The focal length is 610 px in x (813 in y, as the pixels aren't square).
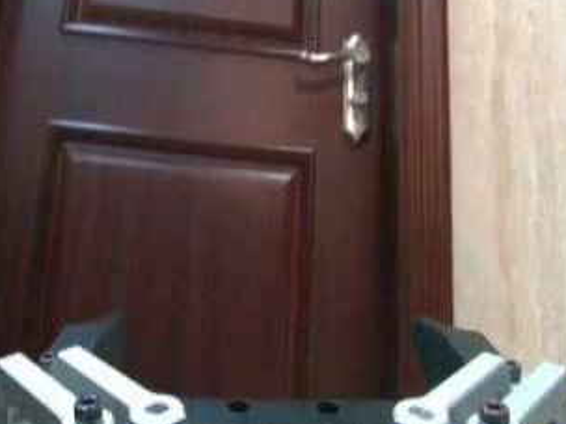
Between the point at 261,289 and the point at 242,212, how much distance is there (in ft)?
0.32

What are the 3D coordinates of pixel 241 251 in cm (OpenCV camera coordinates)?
(-6.8, 4.7, 98.1)

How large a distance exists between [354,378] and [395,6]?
0.46m

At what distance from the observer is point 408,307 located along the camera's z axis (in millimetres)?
891

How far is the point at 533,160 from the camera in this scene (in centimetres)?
95.5

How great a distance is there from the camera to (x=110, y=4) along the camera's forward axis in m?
1.02

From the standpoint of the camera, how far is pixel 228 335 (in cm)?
96.1

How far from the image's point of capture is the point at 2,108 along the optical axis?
0.96 meters

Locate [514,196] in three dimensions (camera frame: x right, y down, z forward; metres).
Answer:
(0.351, -0.021, 0.942)

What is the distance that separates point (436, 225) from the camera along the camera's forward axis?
904 millimetres

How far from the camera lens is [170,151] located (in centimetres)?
99.2

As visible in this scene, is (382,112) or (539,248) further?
(382,112)

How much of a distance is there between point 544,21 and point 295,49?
1.344 feet

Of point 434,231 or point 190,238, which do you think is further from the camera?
point 190,238

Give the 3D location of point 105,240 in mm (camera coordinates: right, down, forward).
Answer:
(-286, 34, 958)

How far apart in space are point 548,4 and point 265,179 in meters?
0.52

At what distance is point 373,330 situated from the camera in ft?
3.22

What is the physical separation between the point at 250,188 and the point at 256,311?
15.0cm

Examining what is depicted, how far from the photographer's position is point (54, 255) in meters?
0.94

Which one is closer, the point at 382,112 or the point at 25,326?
the point at 25,326

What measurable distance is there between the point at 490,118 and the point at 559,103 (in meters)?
0.12
